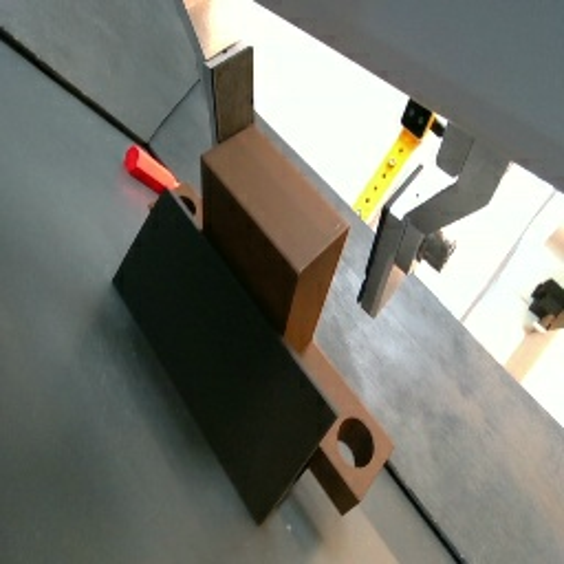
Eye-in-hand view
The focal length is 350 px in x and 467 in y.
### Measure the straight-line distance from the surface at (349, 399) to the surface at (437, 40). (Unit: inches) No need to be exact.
5

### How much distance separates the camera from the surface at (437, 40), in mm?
83

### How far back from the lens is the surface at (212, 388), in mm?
155

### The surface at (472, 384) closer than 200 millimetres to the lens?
No

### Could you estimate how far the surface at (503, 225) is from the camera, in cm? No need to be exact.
59

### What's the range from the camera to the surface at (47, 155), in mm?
228

